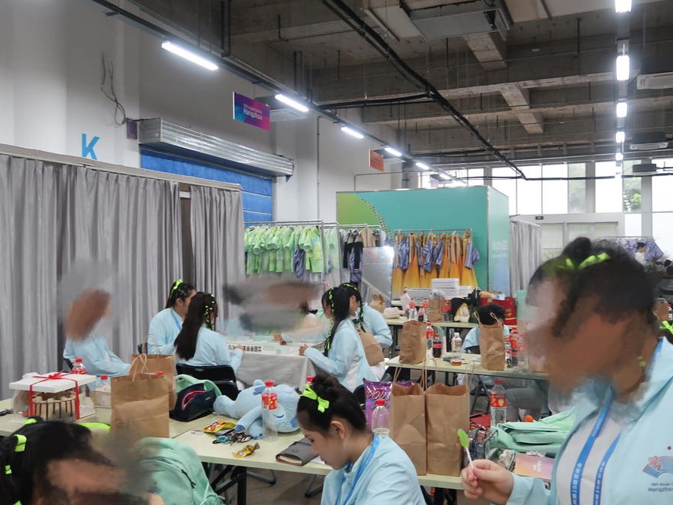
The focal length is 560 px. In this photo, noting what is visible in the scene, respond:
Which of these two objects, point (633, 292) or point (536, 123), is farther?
point (536, 123)

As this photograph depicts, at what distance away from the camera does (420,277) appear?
9.73 meters

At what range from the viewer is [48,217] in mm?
5346

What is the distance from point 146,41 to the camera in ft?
27.9

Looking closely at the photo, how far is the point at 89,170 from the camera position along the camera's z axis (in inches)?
226

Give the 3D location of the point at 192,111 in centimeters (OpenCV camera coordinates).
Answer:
(-241, -235, 938)

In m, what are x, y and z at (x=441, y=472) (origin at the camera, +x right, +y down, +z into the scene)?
(0.45, 0.94, 2.37)

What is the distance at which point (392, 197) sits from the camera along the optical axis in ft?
33.0

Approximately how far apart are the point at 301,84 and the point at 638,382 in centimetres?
1125

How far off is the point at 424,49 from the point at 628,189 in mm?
11061

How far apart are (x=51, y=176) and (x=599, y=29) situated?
357 inches

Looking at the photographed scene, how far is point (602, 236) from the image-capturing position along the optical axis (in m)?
0.99

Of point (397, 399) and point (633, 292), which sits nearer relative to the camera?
point (633, 292)

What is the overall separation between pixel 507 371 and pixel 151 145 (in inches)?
248

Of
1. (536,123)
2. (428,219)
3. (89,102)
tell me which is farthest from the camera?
(536,123)

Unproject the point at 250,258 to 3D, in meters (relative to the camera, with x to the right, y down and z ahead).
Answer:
(-1.31, 0.10, 8.54)

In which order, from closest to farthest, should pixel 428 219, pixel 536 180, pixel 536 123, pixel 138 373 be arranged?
pixel 138 373 → pixel 428 219 → pixel 536 123 → pixel 536 180

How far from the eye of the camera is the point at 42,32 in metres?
6.31

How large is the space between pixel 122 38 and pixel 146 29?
2.44 metres

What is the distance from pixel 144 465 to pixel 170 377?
7.59 feet

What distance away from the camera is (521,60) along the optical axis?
10.3 meters

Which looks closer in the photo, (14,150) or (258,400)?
(258,400)

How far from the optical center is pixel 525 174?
1914 centimetres
